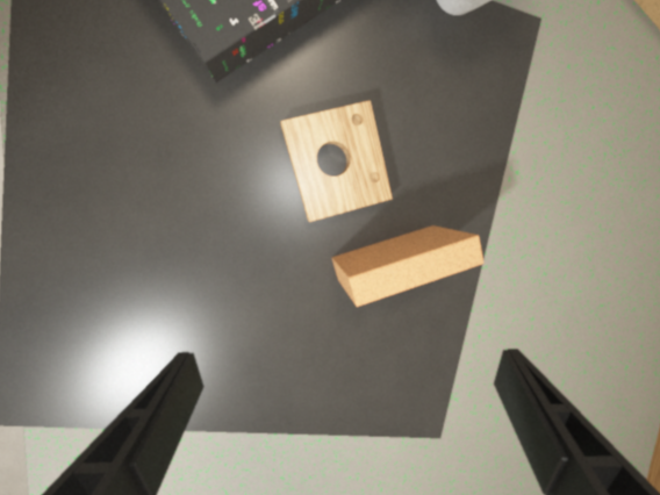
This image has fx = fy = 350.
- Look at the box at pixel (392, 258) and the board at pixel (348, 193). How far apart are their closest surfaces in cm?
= 4.1
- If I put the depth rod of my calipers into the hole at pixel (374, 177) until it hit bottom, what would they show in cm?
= 0.4
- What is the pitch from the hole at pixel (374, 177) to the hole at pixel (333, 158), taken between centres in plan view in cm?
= 4.2
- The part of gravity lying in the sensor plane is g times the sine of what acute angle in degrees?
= 12
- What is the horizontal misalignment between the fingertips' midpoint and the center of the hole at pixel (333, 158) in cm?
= 8.7
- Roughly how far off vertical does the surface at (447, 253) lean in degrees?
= 89
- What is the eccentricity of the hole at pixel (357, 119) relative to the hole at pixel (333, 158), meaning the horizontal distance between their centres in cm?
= 4.1
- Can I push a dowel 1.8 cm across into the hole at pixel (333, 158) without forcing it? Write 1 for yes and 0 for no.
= 1
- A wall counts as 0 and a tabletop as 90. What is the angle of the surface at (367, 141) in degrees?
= 90
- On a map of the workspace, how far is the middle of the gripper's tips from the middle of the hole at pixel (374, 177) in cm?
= 9.6
